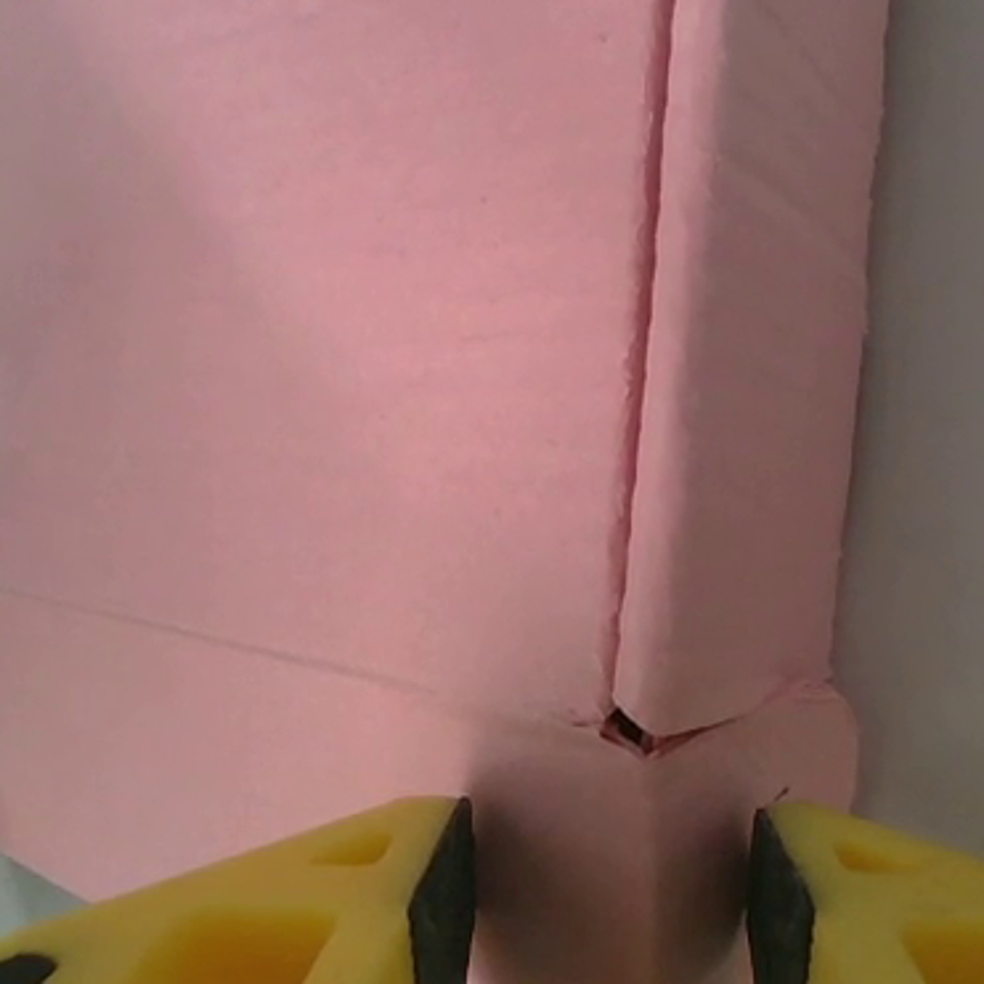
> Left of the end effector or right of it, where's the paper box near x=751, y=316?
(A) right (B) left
A
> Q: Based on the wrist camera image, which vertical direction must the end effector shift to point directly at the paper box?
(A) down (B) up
B
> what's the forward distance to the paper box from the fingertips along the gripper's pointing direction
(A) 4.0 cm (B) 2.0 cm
B
